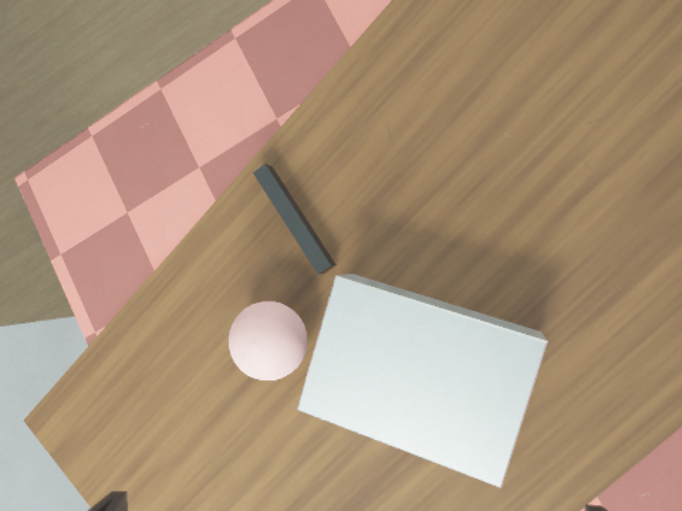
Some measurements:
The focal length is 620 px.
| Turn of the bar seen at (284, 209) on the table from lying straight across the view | 56 deg |
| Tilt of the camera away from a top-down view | 13 deg |
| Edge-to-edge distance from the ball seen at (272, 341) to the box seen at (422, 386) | 1 cm |
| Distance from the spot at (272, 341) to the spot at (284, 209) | 8 cm |
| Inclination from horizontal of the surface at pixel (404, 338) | 0 deg |
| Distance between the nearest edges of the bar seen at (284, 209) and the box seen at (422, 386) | 1 cm |
